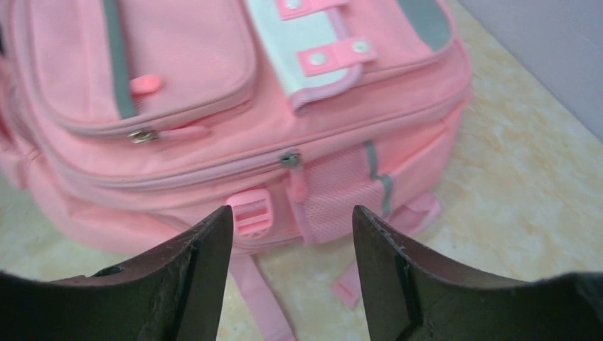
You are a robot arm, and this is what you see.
Sanity check: how long is the pink buckle at (x=323, y=60) really? Report lengths in inches. A rough figure will do. ~2 in
Could you estimate how far the zipper slider at (x=289, y=160) is from the camera? Report lengths in inches. A rough figure will do. ~9 in
